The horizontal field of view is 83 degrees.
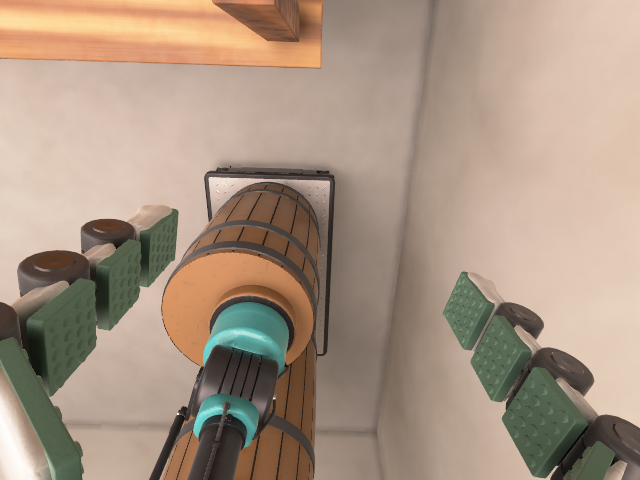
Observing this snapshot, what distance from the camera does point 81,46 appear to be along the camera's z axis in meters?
0.56

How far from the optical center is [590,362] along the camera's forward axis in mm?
477

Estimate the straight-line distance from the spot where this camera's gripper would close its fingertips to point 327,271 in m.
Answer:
1.31

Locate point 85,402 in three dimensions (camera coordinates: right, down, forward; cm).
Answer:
(-129.3, 89.6, 198.0)

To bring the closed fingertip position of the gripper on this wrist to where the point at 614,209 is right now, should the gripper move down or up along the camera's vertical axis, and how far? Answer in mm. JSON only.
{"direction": "up", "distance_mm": 48}

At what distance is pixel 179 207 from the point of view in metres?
1.51

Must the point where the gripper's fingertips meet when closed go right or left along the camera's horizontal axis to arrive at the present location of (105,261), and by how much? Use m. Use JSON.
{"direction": "left", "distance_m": 0.058}

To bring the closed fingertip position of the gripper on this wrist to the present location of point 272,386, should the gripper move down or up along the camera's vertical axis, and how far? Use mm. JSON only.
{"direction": "down", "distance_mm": 243}

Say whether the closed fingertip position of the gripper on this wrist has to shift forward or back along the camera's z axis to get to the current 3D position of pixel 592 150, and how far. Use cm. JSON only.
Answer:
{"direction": "forward", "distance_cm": 33.5}

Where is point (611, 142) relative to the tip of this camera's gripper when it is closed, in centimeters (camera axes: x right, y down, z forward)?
(36.9, -13.3, 30.4)

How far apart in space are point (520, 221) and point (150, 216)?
0.68 meters

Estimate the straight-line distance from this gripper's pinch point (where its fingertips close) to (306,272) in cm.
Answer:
72.4

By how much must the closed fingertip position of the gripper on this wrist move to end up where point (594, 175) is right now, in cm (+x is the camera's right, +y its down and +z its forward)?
(36.7, -9.6, 33.1)

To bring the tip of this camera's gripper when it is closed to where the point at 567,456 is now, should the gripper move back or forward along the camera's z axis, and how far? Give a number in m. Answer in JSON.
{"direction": "back", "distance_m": 0.058}

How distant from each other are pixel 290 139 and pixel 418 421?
112.9cm

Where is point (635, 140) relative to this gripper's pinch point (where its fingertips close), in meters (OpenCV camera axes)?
(0.369, -0.126, 0.270)

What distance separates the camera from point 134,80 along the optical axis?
1313 mm

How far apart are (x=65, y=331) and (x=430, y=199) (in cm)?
119.2

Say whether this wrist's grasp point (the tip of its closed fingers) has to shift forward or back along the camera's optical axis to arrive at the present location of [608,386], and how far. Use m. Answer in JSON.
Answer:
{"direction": "forward", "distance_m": 0.298}

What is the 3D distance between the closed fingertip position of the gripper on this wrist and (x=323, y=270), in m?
1.30
